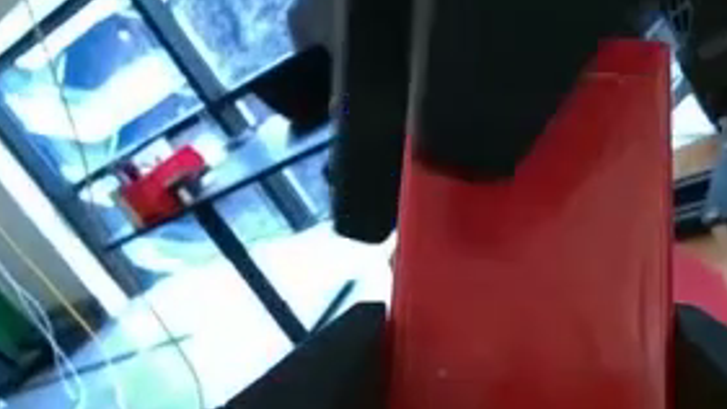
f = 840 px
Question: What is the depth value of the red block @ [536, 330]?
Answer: It's roughly 0.097 meters from the lens.

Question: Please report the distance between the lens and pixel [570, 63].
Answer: Depth: 0.090 meters.

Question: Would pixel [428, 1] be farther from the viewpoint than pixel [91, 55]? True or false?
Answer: False

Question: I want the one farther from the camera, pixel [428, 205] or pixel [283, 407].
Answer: Pixel [428, 205] is more distant.

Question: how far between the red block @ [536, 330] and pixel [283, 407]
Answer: Close to 0.035 meters.

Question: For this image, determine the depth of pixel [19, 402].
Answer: Pixel [19, 402] sits about 4.914 meters away.

